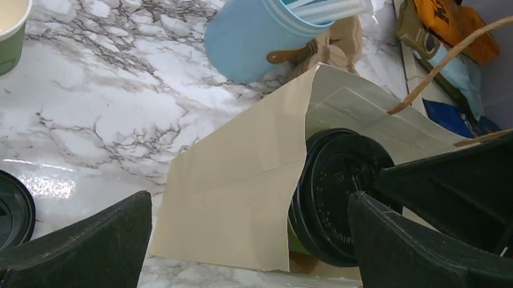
approach-axis distance from the fingertips to the dark round lid located at 7,203: 8.4 cm
required lateral move for the dark round lid located at 7,203: Left
gripper advance to level with the cup located at 254,26: 27.7 cm
